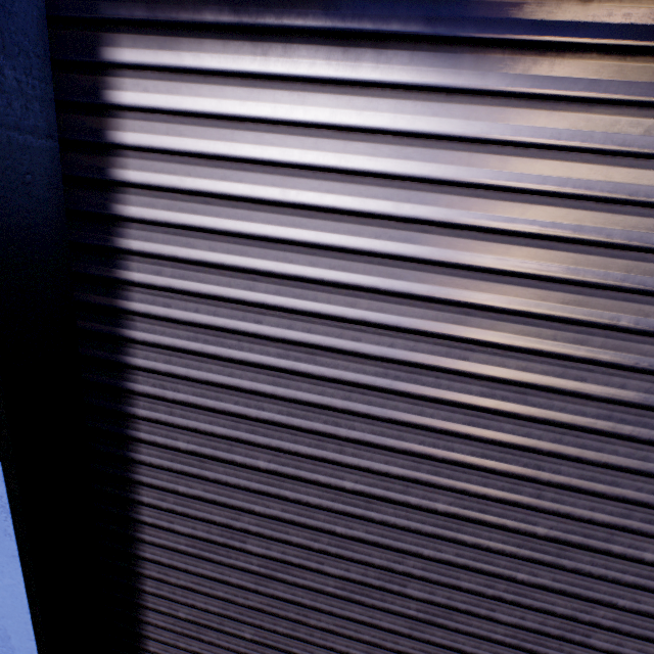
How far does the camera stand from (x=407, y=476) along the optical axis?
1464 millimetres

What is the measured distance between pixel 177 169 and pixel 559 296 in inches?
59.2

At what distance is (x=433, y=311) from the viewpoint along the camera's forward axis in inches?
49.3

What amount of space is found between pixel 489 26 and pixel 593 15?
28 centimetres

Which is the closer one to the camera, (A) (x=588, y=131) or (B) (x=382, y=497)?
(A) (x=588, y=131)

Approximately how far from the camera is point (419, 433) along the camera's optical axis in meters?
1.40

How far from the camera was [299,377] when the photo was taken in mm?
1427

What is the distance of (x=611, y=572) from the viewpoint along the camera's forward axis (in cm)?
141

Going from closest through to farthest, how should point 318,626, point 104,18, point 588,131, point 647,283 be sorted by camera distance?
point 588,131 < point 647,283 < point 104,18 < point 318,626

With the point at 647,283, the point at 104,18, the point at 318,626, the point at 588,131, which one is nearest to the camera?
the point at 588,131

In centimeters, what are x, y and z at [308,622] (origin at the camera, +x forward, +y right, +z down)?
(182, -11, 165)

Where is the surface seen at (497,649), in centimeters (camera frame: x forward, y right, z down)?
(164, 85, 161)

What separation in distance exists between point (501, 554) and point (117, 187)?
231 centimetres

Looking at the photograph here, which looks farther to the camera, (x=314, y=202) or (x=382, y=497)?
(x=382, y=497)

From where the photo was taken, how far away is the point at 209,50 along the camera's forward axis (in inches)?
45.2

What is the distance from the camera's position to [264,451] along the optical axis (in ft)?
5.13

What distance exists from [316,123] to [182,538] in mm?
2147

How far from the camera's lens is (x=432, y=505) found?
148 centimetres

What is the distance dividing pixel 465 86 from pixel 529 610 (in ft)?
7.29

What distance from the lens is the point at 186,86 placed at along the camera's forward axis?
3.91 ft

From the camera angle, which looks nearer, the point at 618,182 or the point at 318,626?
the point at 618,182

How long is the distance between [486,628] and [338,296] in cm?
180

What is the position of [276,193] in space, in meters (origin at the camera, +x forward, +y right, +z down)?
(1.24, -0.19, -0.50)
